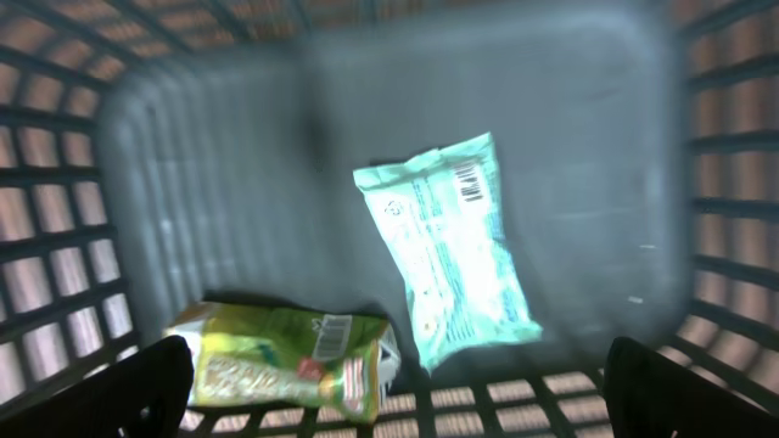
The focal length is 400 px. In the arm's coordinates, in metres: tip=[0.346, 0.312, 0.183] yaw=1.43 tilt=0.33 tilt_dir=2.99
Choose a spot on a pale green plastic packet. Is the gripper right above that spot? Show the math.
Pale green plastic packet: at (431, 194)
Where the gripper would land: (388, 244)
Error right in the image ~ 0.026 m
Error up in the image ~ 0.031 m
Image right, in the arm's axes = (cos(yaw), sin(yaw)) = (cos(1.43), sin(1.43)) = (0.140, 0.990)
Image up, in the arm's axes = (-sin(yaw), cos(yaw)) = (-0.990, 0.140)
Move = error right * image right + error up * image up = 0.026 * (0.140, 0.990) + 0.031 * (-0.990, 0.140) = (-0.027, 0.030) m
New position = tip + move = (0.346, 0.312) + (-0.027, 0.030) = (0.319, 0.342) m
Distance to move = sqrt((-0.027)**2 + 0.030**2) = 0.040 m
Lined up (within 0.02 m)? 0.040 >= 0.02, so no
